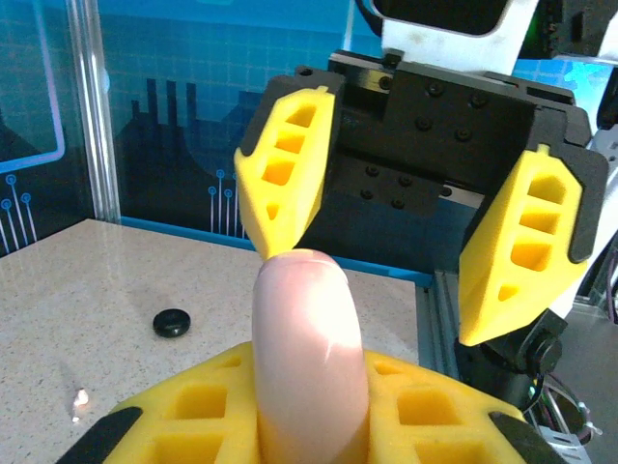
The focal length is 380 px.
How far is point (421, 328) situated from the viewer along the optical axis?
1.922 feet

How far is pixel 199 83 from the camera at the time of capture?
71.5 centimetres

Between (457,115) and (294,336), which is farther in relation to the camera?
(457,115)

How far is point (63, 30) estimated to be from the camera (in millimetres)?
685

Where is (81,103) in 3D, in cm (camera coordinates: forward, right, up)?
(74.7, -45.7, 25.6)

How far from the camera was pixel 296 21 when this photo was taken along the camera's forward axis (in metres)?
0.635

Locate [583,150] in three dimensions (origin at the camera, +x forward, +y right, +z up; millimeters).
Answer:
(120, 89, 26)

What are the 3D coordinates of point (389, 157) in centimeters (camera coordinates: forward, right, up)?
(16.9, 3.6, 3.3)

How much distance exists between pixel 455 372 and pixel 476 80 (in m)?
0.448

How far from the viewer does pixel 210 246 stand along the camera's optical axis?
75.1 centimetres

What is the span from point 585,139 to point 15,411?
1.676ft

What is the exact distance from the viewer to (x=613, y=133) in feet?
1.222

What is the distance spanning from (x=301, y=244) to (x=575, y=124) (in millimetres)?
675

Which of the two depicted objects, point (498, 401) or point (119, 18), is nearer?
point (498, 401)

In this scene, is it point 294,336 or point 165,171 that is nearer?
point 294,336

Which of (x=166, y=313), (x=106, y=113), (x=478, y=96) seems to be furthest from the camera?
(x=106, y=113)

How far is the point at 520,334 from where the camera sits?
0.362 metres

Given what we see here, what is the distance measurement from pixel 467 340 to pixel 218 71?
71.0 cm

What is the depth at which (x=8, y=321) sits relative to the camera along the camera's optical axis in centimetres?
49.7

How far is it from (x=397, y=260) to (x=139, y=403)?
0.721 metres

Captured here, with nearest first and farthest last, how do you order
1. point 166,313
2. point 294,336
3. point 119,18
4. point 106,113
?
1. point 294,336
2. point 166,313
3. point 119,18
4. point 106,113

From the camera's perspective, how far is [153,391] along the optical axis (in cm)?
6.6

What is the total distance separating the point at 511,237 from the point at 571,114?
56 millimetres
